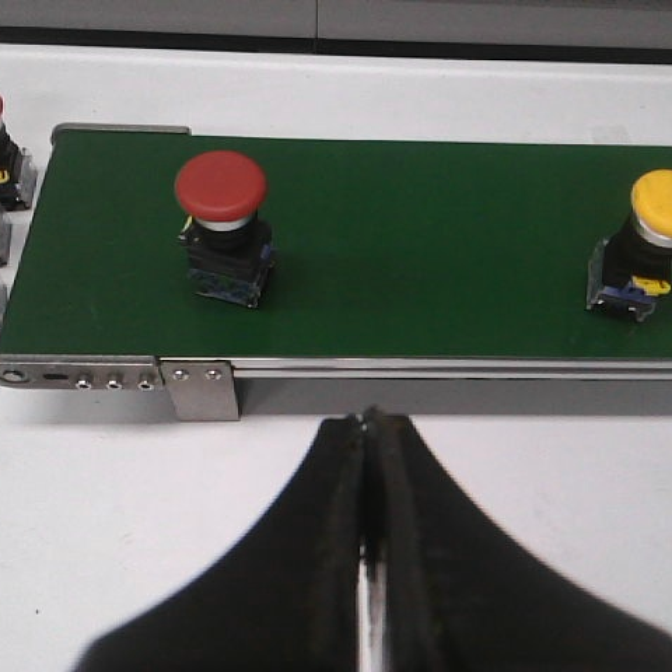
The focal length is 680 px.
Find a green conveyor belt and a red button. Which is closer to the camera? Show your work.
Green conveyor belt: at (423, 248), depth ≈ 37.2 cm
Red button: at (221, 185), depth ≈ 29.7 cm
Depths: 29.7 < 37.2
Answer: red button
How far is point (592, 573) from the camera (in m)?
0.35
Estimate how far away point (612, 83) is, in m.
0.56
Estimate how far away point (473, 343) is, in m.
0.34
